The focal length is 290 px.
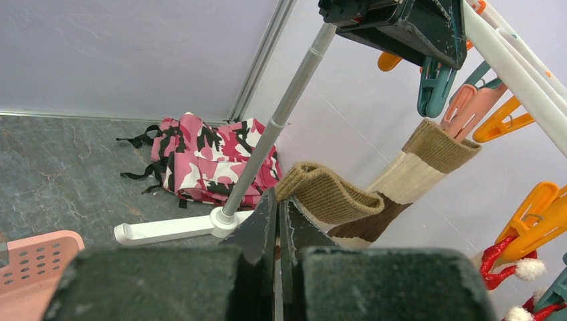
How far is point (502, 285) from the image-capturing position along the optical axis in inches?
17.65

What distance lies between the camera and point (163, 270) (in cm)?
3.2

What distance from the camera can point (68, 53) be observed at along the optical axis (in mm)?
594

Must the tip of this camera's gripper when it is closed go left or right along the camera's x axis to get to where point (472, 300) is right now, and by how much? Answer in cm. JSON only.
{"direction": "right", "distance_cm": 2.1}

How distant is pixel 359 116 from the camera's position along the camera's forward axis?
628mm

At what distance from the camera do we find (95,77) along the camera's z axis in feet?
2.14

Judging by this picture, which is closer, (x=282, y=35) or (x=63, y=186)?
(x=63, y=186)

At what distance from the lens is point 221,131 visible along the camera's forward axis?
760mm

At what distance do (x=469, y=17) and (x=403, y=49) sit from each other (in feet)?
0.14

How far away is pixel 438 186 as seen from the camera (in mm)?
514

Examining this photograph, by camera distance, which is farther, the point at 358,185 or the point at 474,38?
the point at 358,185

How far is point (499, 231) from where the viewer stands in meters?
0.45

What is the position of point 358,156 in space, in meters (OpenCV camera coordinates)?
(0.166, -0.010, 0.633)

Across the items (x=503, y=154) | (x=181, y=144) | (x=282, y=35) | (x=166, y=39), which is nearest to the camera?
(x=503, y=154)

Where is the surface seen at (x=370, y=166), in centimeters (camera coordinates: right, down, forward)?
(18.8, 1.1, 61.2)

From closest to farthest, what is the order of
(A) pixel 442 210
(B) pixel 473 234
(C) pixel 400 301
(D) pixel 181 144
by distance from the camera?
(C) pixel 400 301 < (B) pixel 473 234 < (A) pixel 442 210 < (D) pixel 181 144

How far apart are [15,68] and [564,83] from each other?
3.068 ft

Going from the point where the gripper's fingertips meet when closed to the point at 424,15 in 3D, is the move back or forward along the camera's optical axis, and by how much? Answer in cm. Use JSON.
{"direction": "forward", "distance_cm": 2.4}

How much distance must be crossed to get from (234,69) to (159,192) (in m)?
0.44

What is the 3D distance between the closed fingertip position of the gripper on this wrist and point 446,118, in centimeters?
14.6

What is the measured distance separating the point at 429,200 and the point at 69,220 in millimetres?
607

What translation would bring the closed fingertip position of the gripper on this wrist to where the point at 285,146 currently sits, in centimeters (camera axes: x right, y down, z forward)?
(1.2, -5.9, 64.8)

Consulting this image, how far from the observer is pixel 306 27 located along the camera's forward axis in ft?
2.37

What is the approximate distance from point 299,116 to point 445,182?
0.38 meters

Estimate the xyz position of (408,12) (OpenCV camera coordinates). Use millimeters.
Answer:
(70, -83, 159)

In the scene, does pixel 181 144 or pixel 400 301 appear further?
pixel 181 144

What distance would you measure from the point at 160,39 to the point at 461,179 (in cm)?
69.4
